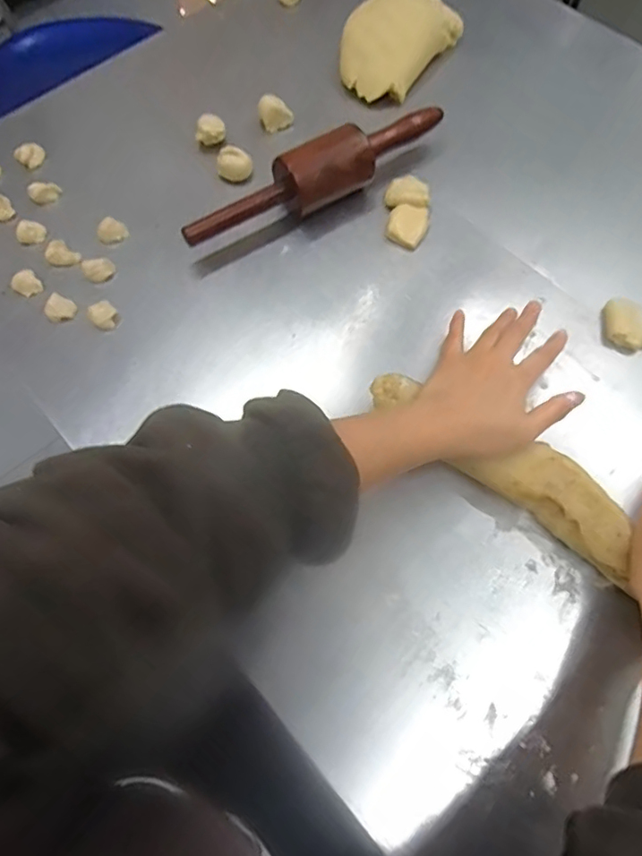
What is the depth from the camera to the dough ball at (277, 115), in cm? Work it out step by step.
Edge pixels: (273, 94), (273, 133)
Physical size across the view: about 4.4 cm
Apparent size = 133 - 94 = 39 px
Focal length: about 550 px
Distance = focal length * physical size / apparent size = 550 * 4.4 / 39 = 62.1 cm
